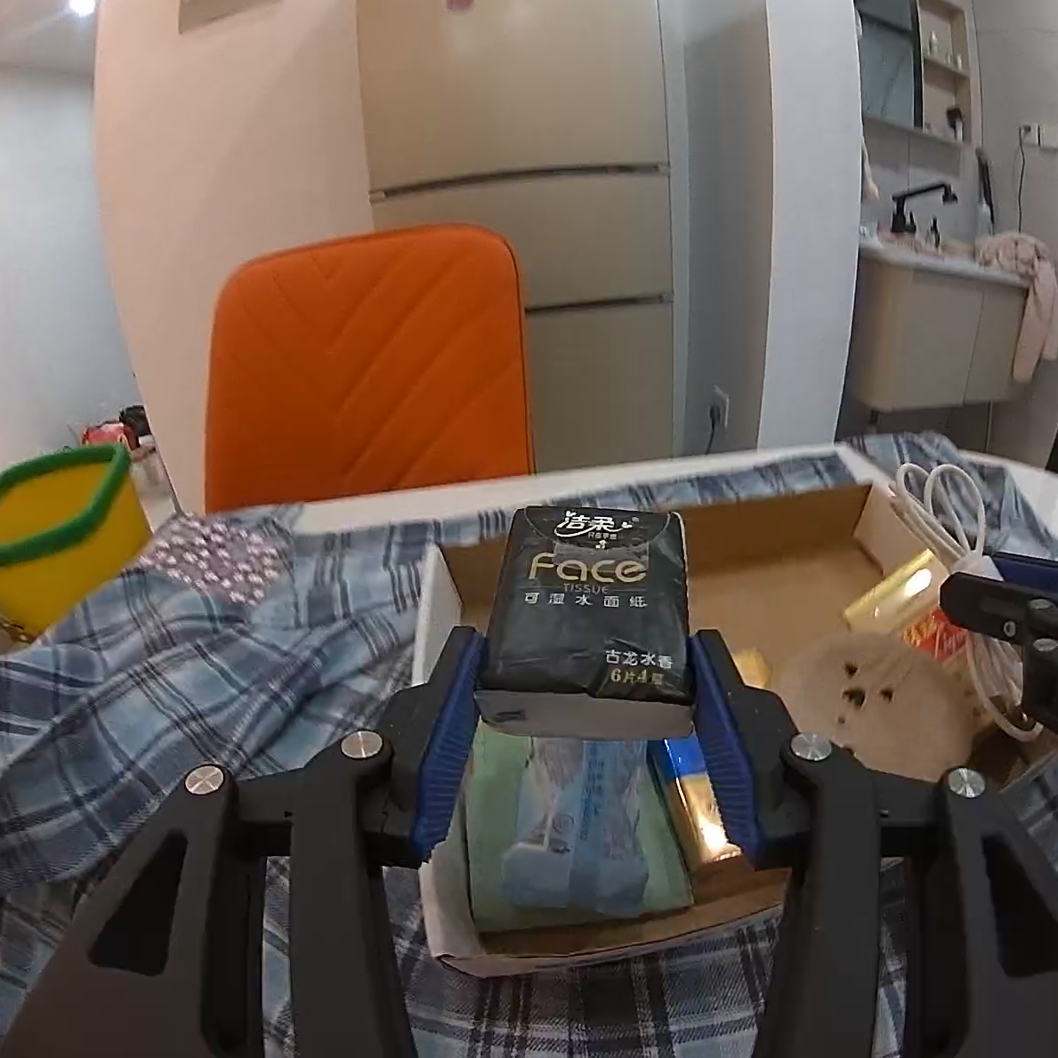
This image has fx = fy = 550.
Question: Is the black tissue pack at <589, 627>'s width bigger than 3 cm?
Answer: Yep.

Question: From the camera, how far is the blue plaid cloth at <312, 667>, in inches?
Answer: Close to 8.9 in.

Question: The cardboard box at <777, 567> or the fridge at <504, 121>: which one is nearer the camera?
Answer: Should be the cardboard box.

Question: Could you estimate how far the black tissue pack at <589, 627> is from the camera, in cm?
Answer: I'd say 11.8 cm.

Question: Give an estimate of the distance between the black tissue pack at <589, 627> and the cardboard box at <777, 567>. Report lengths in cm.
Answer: I get 19.7 cm.

